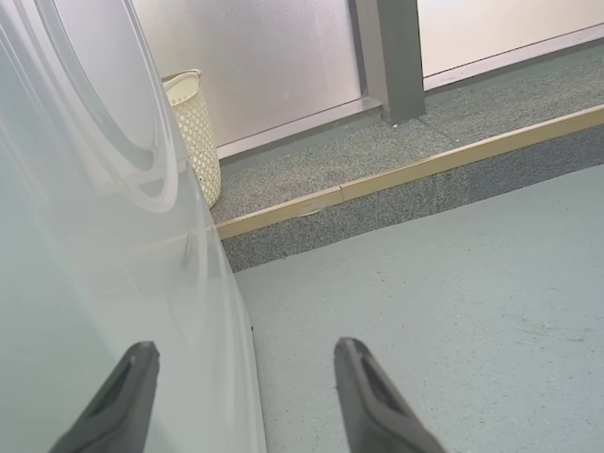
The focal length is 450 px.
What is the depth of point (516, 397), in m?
0.521
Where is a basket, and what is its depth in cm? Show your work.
Pixel: (181, 85)
Opposite edges: (180, 73), (215, 202)
Size in pixels = sqrt((215 - 180)^2 + (202 - 73)^2) = 134 px
Physical size ≈ 25.4 cm
Depth = focal length * physical size / size in pixels = 450 * 25.4 / 134 = 85.3 cm
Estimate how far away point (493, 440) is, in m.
0.487
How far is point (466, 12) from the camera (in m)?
0.958
